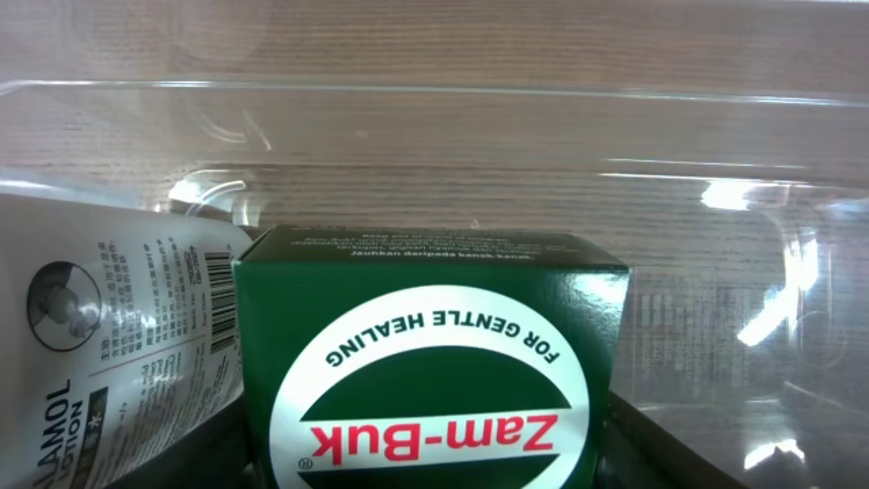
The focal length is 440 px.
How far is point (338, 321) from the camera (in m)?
0.069
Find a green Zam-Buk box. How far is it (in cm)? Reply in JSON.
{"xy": [429, 337], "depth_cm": 7.1}
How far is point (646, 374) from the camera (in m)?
0.157
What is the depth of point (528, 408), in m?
0.076
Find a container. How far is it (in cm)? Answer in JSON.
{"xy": [646, 127], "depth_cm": 15.9}
